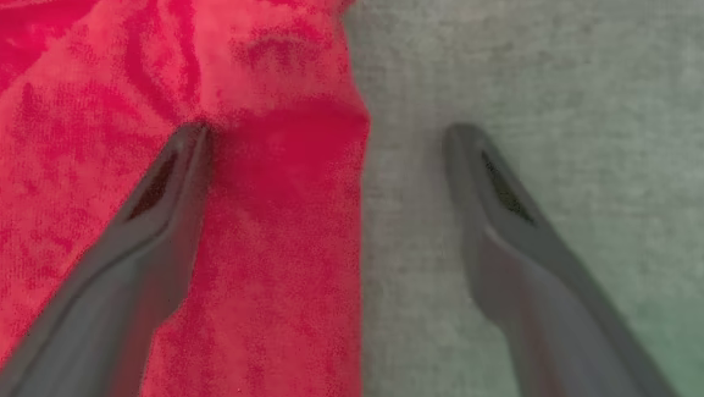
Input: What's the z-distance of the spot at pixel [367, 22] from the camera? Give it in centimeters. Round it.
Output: 11 cm.
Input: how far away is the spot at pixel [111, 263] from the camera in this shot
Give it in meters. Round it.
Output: 0.08 m.
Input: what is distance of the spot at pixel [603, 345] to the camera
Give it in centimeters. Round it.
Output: 7 cm.
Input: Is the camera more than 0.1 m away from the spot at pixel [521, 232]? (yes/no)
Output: No.
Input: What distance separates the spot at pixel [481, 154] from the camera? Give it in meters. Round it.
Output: 0.09 m.
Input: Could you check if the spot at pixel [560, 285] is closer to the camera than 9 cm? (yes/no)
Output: Yes.
